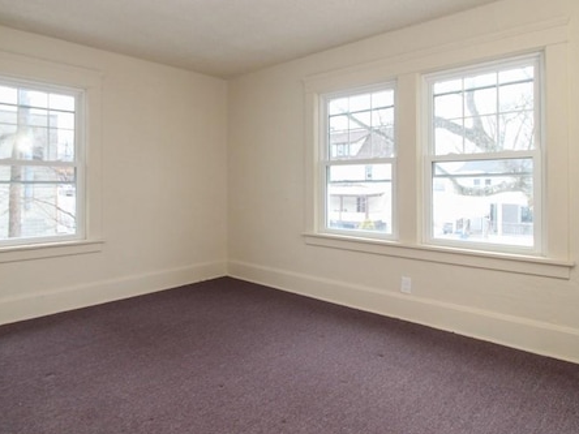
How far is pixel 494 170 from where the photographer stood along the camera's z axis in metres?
3.17

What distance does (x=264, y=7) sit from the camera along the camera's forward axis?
9.80 feet

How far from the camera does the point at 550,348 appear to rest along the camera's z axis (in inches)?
116

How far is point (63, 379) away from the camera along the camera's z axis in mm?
2444

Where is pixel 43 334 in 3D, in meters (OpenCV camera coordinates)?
(-1.95, 0.92, 3.15)

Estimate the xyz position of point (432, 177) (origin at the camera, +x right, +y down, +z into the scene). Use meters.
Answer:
(1.20, -0.34, 3.50)

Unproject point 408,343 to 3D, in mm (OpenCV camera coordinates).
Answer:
(870, 926, 3116)

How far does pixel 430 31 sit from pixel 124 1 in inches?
95.5

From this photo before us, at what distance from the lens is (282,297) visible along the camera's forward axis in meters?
4.27

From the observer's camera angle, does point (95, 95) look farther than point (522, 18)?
Yes

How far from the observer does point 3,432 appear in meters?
1.92

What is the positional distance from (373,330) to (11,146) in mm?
3469

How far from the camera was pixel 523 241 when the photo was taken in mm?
3088

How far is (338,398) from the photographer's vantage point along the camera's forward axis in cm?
233

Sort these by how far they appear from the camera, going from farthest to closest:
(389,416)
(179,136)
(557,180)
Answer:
(179,136), (557,180), (389,416)

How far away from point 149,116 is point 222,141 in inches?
40.9

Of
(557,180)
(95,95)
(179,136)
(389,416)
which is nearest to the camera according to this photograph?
(389,416)

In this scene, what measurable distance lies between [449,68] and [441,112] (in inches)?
14.0

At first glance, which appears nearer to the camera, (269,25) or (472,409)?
(472,409)

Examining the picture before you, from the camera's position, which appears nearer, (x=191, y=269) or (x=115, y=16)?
(x=115, y=16)

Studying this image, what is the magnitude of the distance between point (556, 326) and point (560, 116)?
1.42 m

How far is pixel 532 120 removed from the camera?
118 inches

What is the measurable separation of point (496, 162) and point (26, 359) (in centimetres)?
364
